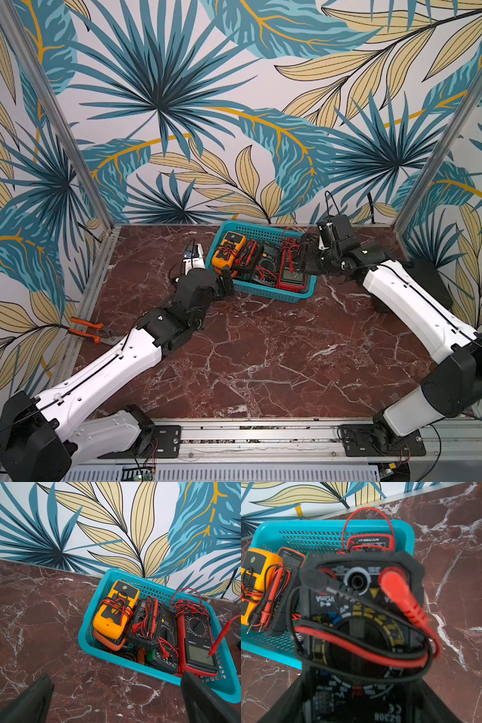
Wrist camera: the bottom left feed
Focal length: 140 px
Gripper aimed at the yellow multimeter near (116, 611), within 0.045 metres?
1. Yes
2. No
2
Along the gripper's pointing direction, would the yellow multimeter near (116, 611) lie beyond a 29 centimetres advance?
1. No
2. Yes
1
